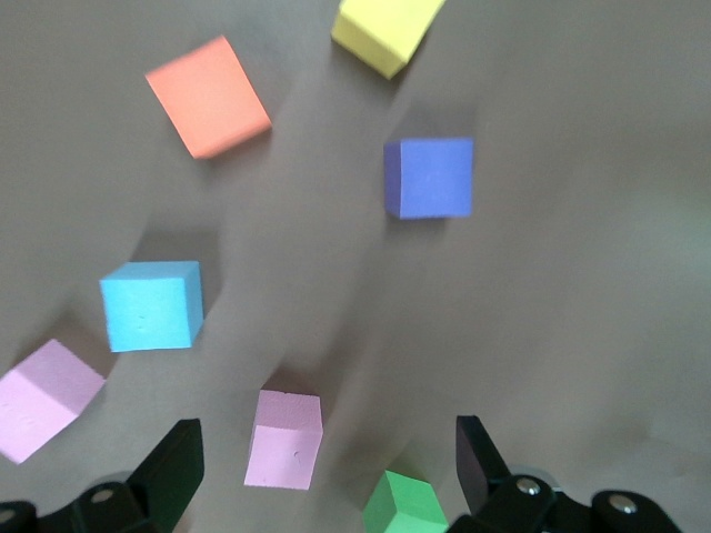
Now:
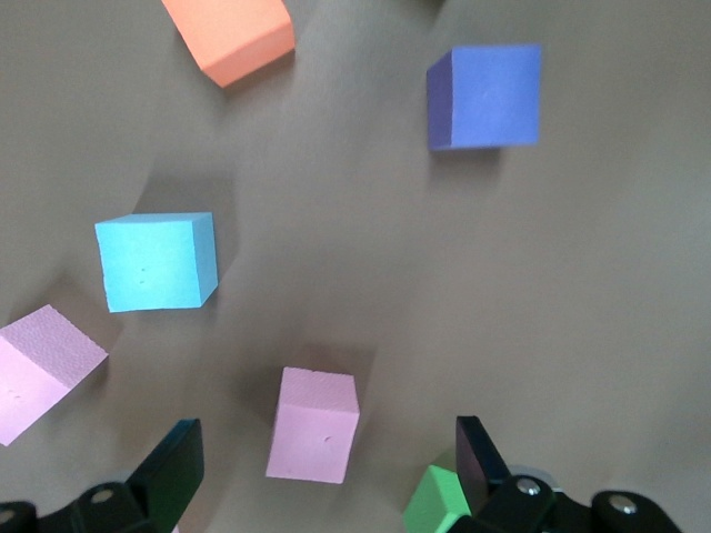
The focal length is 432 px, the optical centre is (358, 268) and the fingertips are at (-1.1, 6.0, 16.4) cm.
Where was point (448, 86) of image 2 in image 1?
[398, 169]
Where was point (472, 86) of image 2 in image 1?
[417, 171]
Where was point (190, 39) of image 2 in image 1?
[183, 132]
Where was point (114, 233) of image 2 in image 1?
[117, 288]
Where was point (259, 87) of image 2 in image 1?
[240, 156]
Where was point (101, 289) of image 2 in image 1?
[103, 329]
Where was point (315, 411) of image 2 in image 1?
[286, 430]
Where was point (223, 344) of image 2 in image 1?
[208, 371]
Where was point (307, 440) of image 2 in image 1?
[279, 454]
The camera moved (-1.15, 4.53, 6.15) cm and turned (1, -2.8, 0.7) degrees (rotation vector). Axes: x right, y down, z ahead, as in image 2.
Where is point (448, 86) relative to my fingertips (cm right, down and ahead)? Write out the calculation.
Same point in image 1: (398, 169)
Lens distortion: small
Corrected for the turn = (398, 169) rotated by (-1, 2.8, -0.7) degrees = (418, 176)
Shift in y = 176 - 86 = 90 px
Pixels from centre = 176 - 268 = -92 px
Depth = (focal length * move down - pixels from centre * move ahead) / shift = (432 * 4.53 - (-92) * 6.15) / 90 = (1956.96 - (-565.8)) / 90 = 2522.76 / 90 = 28.0 cm
Right of the camera ≈ 5.9 cm
Down from the camera ≈ -12.0 cm
Offset = (right, down, depth) - fingertips = (5.9, -12.0, 28.0) - (-1.1, 6.0, 16.4) = (7.0, -18.0, 11.6) cm
Between the fingers? no
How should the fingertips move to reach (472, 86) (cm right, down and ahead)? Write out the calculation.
Same point in image 1: (417, 171)
Lens distortion: small
Corrected for the turn = (417, 171) rotated by (-1, 2.8, -0.7) degrees = (437, 177)
Shift in y = 177 - 86 = 91 px
Pixels from centre = 177 - 268 = -91 px
Depth = (focal length * move down - pixels from centre * move ahead) / shift = (432 * 4.53 - (-91) * 6.15) / 91 = (1956.96 - (-559.65)) / 91 = 2516.61 / 91 = 27.7 cm
Right of the camera ≈ 7.4 cm
Down from the camera ≈ -11.8 cm
Offset = (right, down, depth) - fingertips = (7.4, -11.8, 27.7) - (-1.1, 6.0, 16.4) = (8.5, -17.8, 11.3) cm
Between the fingers? no
